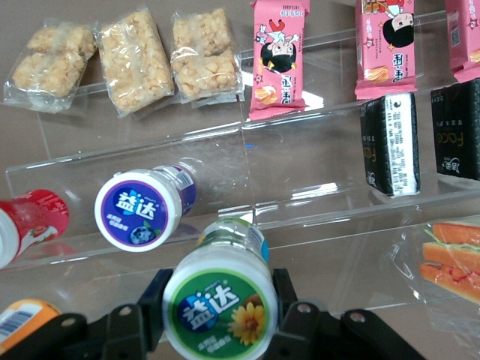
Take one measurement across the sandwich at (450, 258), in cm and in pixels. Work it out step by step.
Actual size ≈ 4.6 cm
Edge pixels: (450, 222), (450, 290)
Size in pixels = 290 - 222 = 68 px
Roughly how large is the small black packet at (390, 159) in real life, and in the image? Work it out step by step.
Actual size ≈ 7.3 cm
Edge pixels: (387, 95), (393, 196)
Size in pixels = √((393 - 387)² + (196 - 95)²) = 101 px
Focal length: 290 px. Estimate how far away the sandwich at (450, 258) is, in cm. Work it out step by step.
Depth = focal length · actual size / size in pixels = 290 · 4.6 / 68 = 19.6 cm
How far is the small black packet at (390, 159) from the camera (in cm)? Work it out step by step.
Depth = focal length · actual size / size in pixels = 290 · 7.3 / 101 = 21.0 cm
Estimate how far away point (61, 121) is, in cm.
35.5
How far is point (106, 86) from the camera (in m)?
0.341
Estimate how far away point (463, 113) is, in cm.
20.9
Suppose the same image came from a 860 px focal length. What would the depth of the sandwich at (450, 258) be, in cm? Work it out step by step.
Depth = focal length · actual size / size in pixels = 860 · 4.6 / 68 = 58.2 cm
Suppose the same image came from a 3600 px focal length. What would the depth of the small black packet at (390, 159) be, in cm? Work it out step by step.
Depth = focal length · actual size / size in pixels = 3600 · 7.3 / 101 = 260.2 cm
